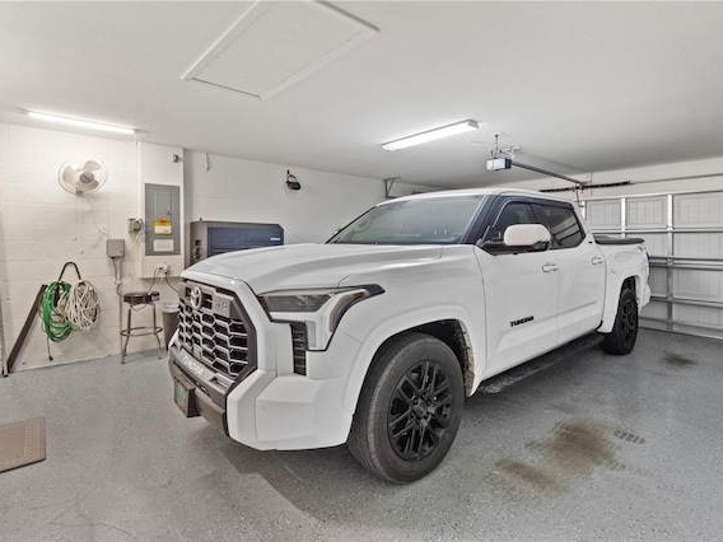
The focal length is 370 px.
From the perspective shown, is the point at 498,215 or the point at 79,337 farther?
the point at 79,337

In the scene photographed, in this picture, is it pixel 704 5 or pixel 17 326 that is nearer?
pixel 704 5

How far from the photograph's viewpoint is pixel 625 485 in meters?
2.02

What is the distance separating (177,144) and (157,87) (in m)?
2.04

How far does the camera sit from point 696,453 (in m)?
2.33

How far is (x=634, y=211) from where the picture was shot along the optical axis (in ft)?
20.6

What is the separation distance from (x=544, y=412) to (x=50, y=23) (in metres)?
4.28

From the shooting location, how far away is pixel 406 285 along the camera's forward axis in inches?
75.3

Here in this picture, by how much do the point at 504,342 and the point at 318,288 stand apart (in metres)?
1.42

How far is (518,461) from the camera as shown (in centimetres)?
228

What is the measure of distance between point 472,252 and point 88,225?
4.79 meters

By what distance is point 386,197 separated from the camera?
26.7ft

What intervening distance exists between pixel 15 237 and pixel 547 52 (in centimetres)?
562

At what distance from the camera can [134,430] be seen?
2.78 metres

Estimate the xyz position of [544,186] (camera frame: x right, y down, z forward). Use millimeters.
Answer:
(3792, -1754, 7633)

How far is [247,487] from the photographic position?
2089 millimetres

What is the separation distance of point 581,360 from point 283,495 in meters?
3.65

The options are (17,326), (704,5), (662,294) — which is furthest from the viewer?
(662,294)

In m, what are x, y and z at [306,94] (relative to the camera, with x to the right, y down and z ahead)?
(-0.48, -1.56, 3.31)

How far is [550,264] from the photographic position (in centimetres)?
283

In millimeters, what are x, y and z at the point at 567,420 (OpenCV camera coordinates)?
(1571, 1140, 2807)

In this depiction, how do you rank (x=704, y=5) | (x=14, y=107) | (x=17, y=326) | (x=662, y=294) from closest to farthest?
1. (x=704, y=5)
2. (x=14, y=107)
3. (x=17, y=326)
4. (x=662, y=294)

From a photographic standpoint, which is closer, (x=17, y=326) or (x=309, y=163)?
(x=17, y=326)
